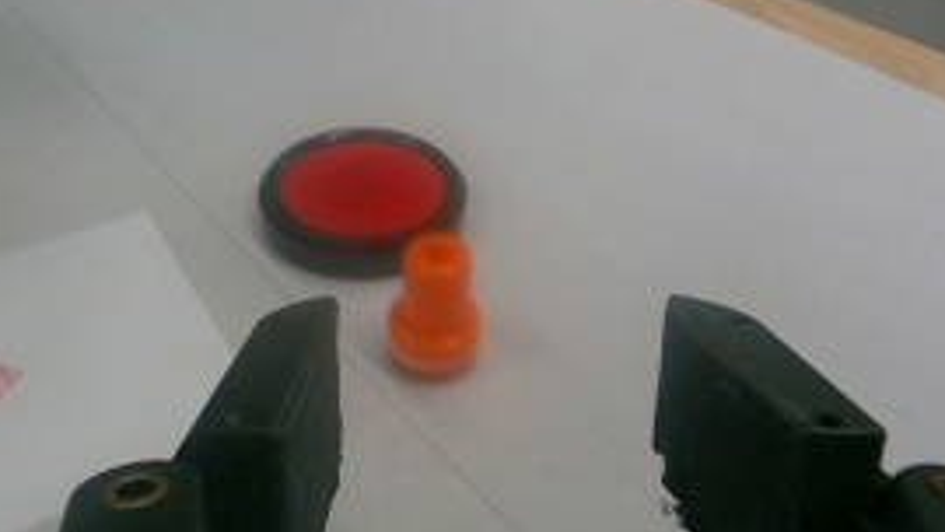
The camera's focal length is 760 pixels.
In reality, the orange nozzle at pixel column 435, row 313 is 2.2 cm wide.
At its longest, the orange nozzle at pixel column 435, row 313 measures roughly 3.8 cm.
